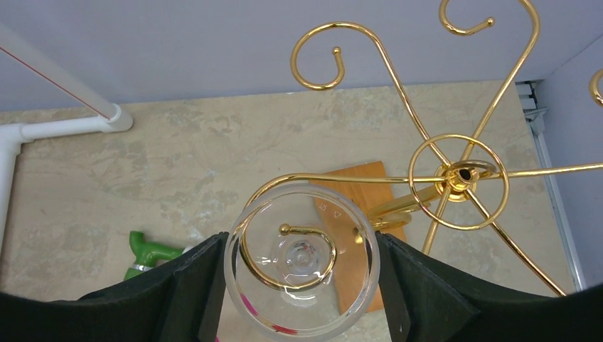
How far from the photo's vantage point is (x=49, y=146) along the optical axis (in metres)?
0.530

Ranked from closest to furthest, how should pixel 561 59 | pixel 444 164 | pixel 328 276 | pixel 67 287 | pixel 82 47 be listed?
pixel 328 276
pixel 444 164
pixel 82 47
pixel 67 287
pixel 561 59

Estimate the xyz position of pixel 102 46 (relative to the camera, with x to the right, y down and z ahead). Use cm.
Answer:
(-28.9, -18.0, 42.9)

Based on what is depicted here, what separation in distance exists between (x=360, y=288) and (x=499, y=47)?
49.9 centimetres

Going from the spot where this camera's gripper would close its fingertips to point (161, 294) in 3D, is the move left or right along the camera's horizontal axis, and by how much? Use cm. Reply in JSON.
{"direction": "left", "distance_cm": 3.5}

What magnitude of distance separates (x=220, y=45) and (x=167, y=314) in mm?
432

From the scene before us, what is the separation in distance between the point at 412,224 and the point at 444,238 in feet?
0.171

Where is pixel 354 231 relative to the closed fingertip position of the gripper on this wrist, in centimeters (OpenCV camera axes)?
(2.4, 0.0, -0.3)

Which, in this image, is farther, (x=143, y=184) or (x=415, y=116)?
(x=143, y=184)

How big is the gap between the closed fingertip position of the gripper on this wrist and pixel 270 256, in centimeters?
2.0

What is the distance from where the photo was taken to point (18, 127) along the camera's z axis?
50.9 centimetres

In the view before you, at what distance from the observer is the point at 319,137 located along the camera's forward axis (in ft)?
1.734

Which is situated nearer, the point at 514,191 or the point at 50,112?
the point at 514,191

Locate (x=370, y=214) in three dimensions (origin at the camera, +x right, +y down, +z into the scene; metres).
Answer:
(0.054, 0.033, 0.263)

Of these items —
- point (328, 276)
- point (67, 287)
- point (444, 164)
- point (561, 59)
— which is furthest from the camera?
point (561, 59)

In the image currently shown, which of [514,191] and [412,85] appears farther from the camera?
[412,85]

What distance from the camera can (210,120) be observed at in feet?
1.774

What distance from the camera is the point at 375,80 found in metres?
0.540

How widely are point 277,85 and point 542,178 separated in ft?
1.581

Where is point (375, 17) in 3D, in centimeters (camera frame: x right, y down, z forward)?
(9.1, -20.9, 40.6)

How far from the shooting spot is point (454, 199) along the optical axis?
179 mm

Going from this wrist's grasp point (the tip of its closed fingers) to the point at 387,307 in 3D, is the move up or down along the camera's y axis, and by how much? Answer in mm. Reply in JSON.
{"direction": "down", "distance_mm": 28}

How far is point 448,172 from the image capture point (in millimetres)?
175

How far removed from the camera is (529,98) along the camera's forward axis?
565 mm

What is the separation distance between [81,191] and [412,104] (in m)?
0.583

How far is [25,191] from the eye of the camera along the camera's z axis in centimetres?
50.8

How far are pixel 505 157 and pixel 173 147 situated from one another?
1.851ft
